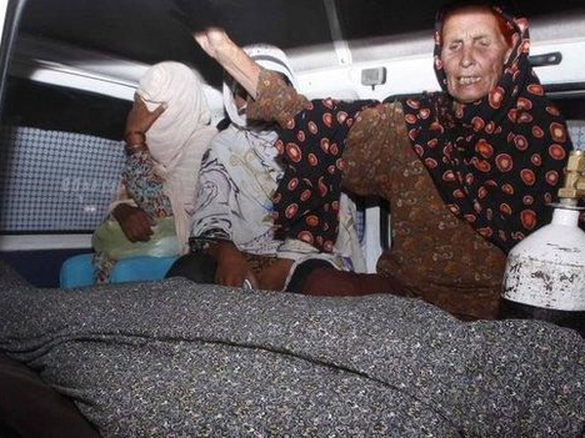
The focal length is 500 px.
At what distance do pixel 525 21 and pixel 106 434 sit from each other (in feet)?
5.97

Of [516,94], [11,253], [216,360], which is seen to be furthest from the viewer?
[11,253]

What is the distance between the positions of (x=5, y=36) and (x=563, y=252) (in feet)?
4.60

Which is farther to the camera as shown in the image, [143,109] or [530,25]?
[143,109]

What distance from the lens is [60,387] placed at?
123 centimetres

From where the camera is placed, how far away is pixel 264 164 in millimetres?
2646

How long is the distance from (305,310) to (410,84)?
1395 mm

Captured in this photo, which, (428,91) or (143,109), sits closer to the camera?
(428,91)

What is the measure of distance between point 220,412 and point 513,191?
4.48 ft

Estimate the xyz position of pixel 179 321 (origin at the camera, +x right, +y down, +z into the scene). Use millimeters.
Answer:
(-266, 241, 1170)

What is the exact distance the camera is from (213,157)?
269 cm

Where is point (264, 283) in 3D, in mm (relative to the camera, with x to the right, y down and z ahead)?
(-126, 290, 2228)

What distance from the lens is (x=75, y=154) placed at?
9.05 ft

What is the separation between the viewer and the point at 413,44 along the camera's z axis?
6.90 ft

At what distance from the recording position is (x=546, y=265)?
131 cm

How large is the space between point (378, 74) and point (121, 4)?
3.78 ft

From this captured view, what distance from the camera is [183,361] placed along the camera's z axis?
1077 mm

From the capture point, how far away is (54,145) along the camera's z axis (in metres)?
2.65

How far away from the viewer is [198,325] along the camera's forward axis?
3.73ft

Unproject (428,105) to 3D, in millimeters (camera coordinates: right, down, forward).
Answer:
(553, -464, 2053)

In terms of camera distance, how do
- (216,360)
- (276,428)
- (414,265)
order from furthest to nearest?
(414,265)
(216,360)
(276,428)

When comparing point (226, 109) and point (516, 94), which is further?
point (226, 109)

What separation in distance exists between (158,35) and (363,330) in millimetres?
2078
